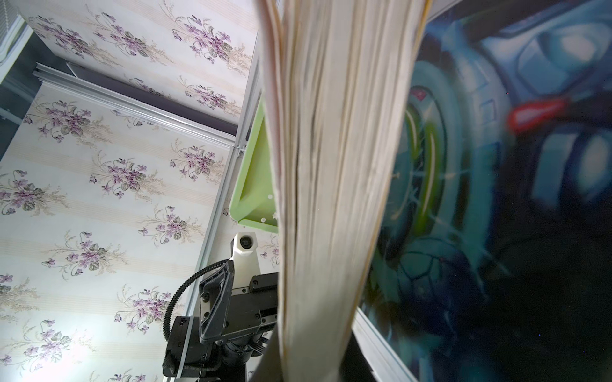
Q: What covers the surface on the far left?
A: It is pale wallpaper with purple flowers.
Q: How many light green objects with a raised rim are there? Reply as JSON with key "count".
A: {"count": 1}
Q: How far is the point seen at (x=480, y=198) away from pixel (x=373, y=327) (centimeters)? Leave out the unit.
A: 7.7
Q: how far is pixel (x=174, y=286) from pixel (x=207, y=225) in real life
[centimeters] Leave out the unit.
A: 20.1
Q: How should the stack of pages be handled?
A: Grip it firmly but gently so the pages don't bend or tear.
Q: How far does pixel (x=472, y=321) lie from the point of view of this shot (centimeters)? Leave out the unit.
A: 7.2
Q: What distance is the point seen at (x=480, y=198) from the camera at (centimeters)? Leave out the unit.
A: 7.9
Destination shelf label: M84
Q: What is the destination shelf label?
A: The destination shelf label is M84.
